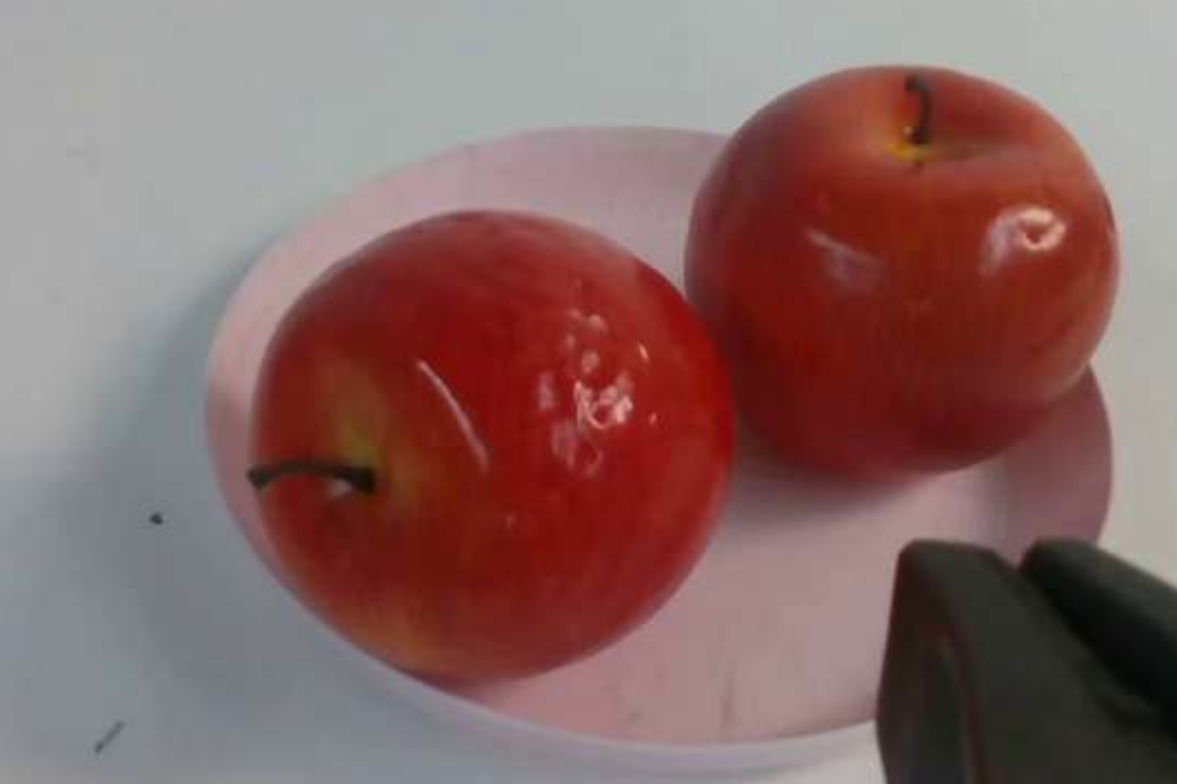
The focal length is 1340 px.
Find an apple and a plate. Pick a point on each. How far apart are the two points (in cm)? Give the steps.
Apple: pixel (904, 252), depth ≈ 23.4 cm
Plate: pixel (751, 674), depth ≈ 24.8 cm
Gap across the image ≈ 8.0 cm
Depth gap = 24.8 - 23.4 = 1.4 cm
Distance = √(gap across the image² + depth gap²) = √(8.0² + 1.4²) = 8.1 cm
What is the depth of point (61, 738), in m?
0.242
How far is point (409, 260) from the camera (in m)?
0.213
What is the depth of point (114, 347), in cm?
31.7
